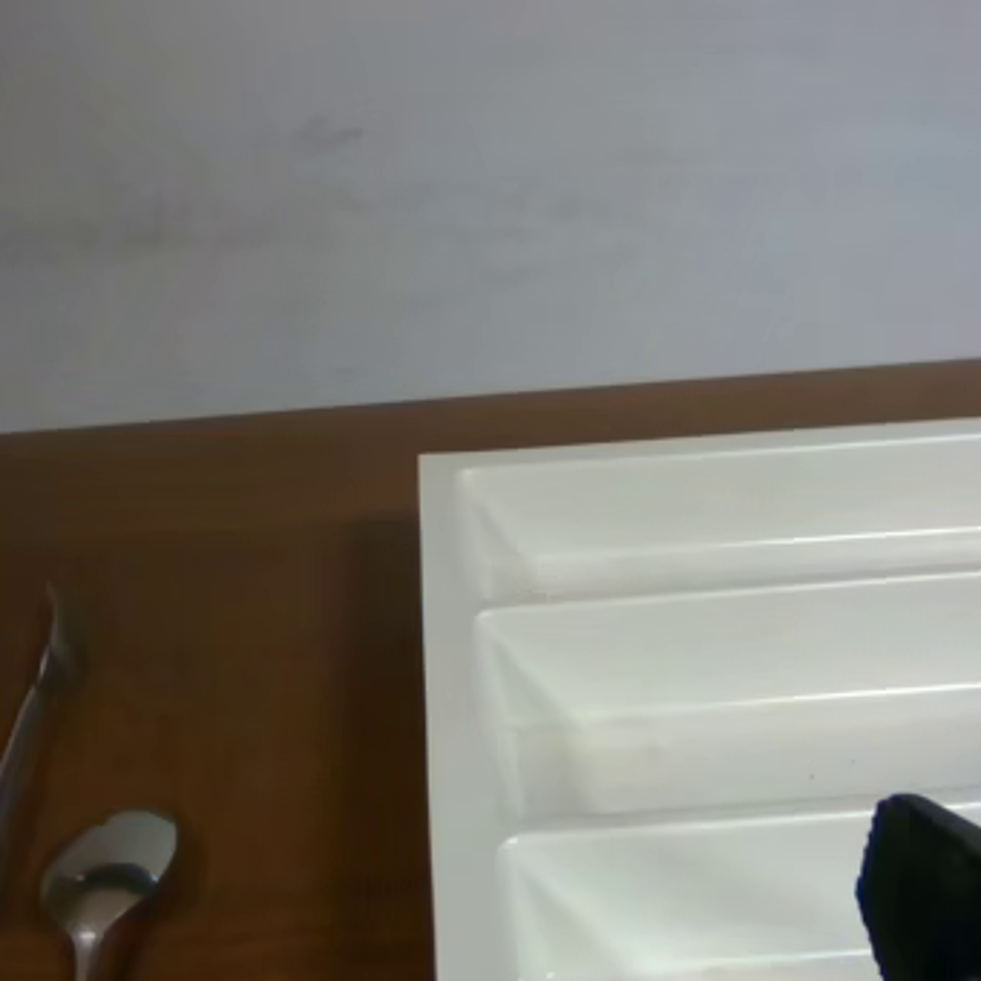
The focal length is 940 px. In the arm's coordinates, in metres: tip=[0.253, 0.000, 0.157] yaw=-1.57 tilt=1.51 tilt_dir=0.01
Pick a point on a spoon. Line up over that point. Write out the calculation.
Spoon: pixel (110, 867)
Spot straight below the gripper: below the picture
Error right in the picture ≈ -0.117 m
Error up in the picture ≈ 0.142 m
Picture right, in the arm's axes = (cos(yaw), sin(yaw)) = (cos(-1.57), sin(-1.57)) = (0.001, -1.000)
Picture up, in the arm's axes = (-sin(yaw), cos(yaw)) = (1.000, 0.001)
Move = error right · picture right + error up · picture up = -0.117 · (0.001, -1.000) + 0.142 · (1.000, 0.001) = (0.142, 0.117) m
Target = tip + move = (0.253, 0.000) + (0.142, 0.117) = (0.395, 0.117) m
Distance to move = √(0.142² + 0.117²) = 0.184 m
Lined up before the move (within 0.02 m)? 0.184 ≥ 0.02, so no
